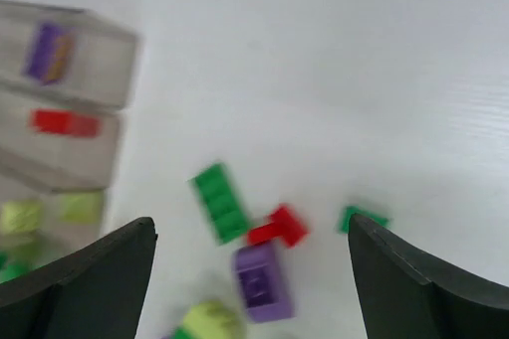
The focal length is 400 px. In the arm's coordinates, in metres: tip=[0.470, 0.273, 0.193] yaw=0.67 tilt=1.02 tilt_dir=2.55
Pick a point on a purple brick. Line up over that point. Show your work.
Purple brick: pixel (257, 268)
Going straight down, the gripper lands at: (354, 211)
Error right in the image ≈ -0.072 m
Error up in the image ≈ -0.044 m
Image right, in the arm's axes = (cos(yaw), sin(yaw)) = (cos(0.67), sin(0.67)) = (0.784, 0.621)
Image up, in the arm's axes = (-sin(yaw), cos(yaw)) = (-0.621, 0.784)
Move = error right × image right + error up × image up = -0.072 × (0.784, 0.621) + (-0.044) × (-0.621, 0.784) = (-0.029, -0.079) m
Goal = tip + move = (0.470, 0.273) + (-0.029, -0.079) = (0.441, 0.194) m
Length of the move = √((-0.029)² + (-0.079)²) = 0.084 m
Lined up already (within 0.02 m)? 0.084 ≥ 0.02, so no
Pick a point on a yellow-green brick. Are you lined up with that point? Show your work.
Yellow-green brick: pixel (215, 326)
Going straight down, the gripper lands at: (354, 211)
Error right in the image ≈ -0.102 m
Error up in the image ≈ -0.088 m
Image right, in the arm's axes = (cos(yaw), sin(yaw)) = (cos(0.67), sin(0.67)) = (0.784, 0.621)
Image up, in the arm's axes = (-sin(yaw), cos(yaw)) = (-0.621, 0.784)
Move = error right × image right + error up × image up = -0.102 × (0.784, 0.621) + (-0.088) × (-0.621, 0.784) = (-0.025, -0.132) m
Goal = tip + move = (0.470, 0.273) + (-0.025, -0.132) = (0.445, 0.141) m
Length of the move = √((-0.025)² + (-0.132)²) = 0.134 m
Lined up (within 0.02 m)? 0.134 ≥ 0.02, so no
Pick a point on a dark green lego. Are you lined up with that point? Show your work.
Dark green lego: pixel (215, 192)
Going straight down, the gripper lands at: (354, 211)
Error right in the image ≈ -0.114 m
Error up in the image ≈ 0.016 m
Image right, in the arm's axes = (cos(yaw), sin(yaw)) = (cos(0.67), sin(0.67)) = (0.784, 0.621)
Image up, in the arm's axes = (-sin(yaw), cos(yaw)) = (-0.621, 0.784)
Move = error right × image right + error up × image up = -0.114 × (0.784, 0.621) + 0.016 × (-0.621, 0.784) = (-0.099, -0.058) m
Goal = tip + move = (0.470, 0.273) + (-0.099, -0.058) = (0.371, 0.215) m
Length of the move = √((-0.099)² + (-0.058)²) = 0.115 m
Lined up (within 0.02 m)? 0.115 ≥ 0.02, so no
